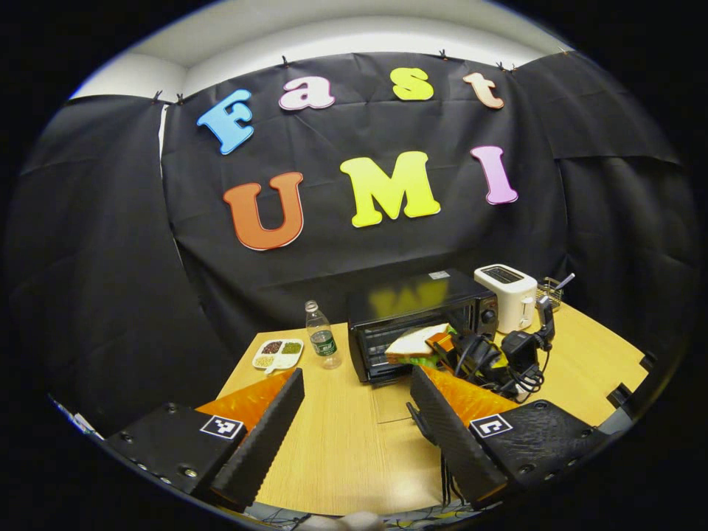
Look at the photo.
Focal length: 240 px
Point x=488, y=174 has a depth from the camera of 78.5 cm.
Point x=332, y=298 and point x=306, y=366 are 33.3 cm apart.
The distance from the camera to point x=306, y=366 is 58.9 cm.
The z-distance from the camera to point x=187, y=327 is 71.4 cm.
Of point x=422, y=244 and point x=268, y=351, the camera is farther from point x=422, y=244.
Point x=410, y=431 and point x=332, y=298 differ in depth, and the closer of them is point x=410, y=431.
